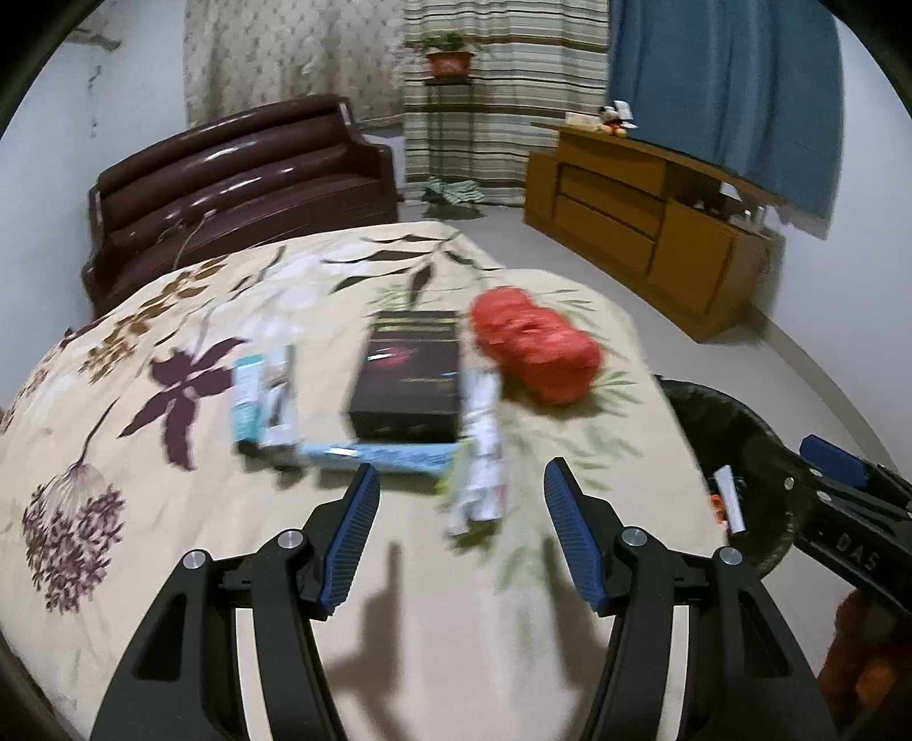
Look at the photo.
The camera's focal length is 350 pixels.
Question: What's the distance between the plant stand at (450, 82) and the wooden cabinet at (644, 216) (inches)? Reply in plain English.
Answer: Measured in 3D, the distance from the plant stand to the wooden cabinet is 55.1 inches.

Question: What distance separates the black box from the camera (inches)? Reply in plain English.
Answer: The range from the camera to the black box is 7.0 inches.

Question: Hey, which is nearer the camera, the dark brown sofa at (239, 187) or the teal-white carton? Reply in plain English.
Answer: The dark brown sofa and the teal-white carton differ in depth, and the closer of them is the teal-white carton.

Question: Which is nearer to the camera, would you say: the wooden cabinet or the plant stand? Reply in plain English.
Answer: In the comparison between the wooden cabinet and the plant stand, the closer to the camera is the wooden cabinet.

Question: What's the crumpled red bag's width (inches)? Reply in plain English.
Answer: The crumpled red bag has a width of 1.8 inches.

